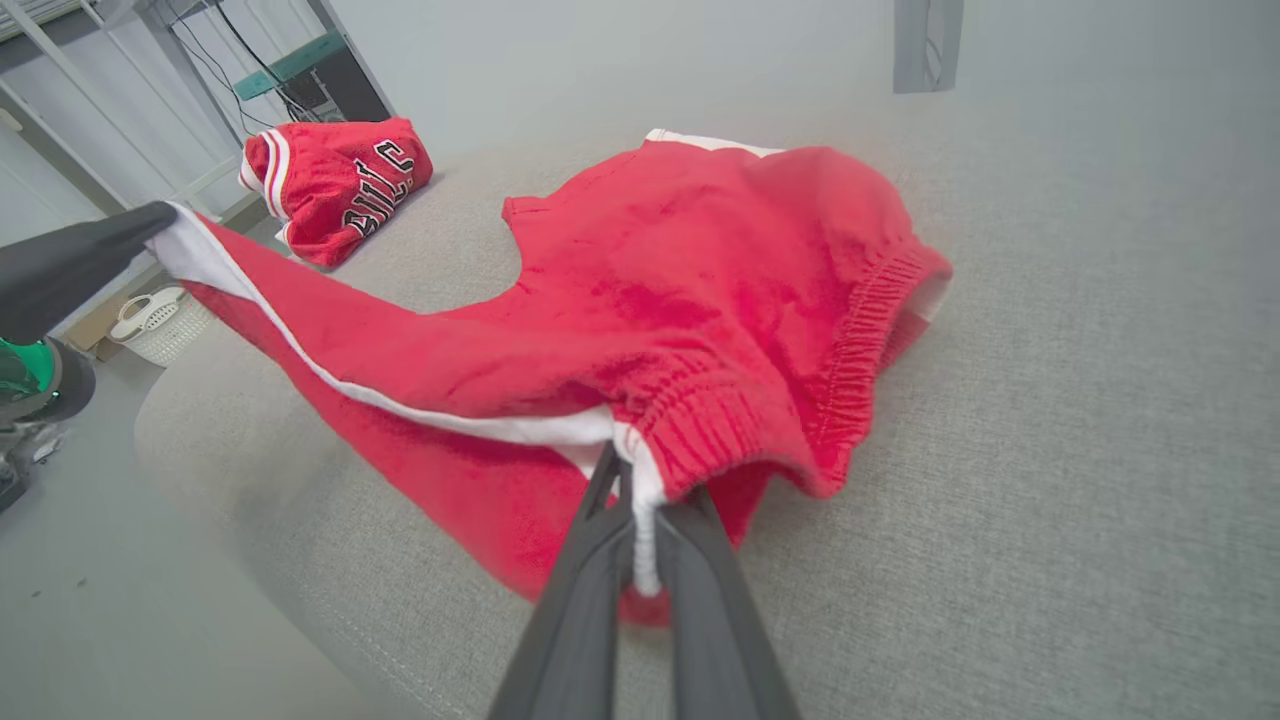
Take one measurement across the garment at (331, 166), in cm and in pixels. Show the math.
True size ≈ 12.1 cm
Edge pixels: (292, 123), (383, 222)
Apparent size = sqrt((383 - 292)^2 + (222 - 123)^2) = 134 px
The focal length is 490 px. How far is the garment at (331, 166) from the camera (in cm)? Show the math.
Distance from the camera = focal length * true size / apparent size = 490 * 12.1 / 134 = 44.2 cm
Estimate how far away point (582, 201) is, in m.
0.34
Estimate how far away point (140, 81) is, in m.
1.52
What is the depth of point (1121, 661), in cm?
11.4
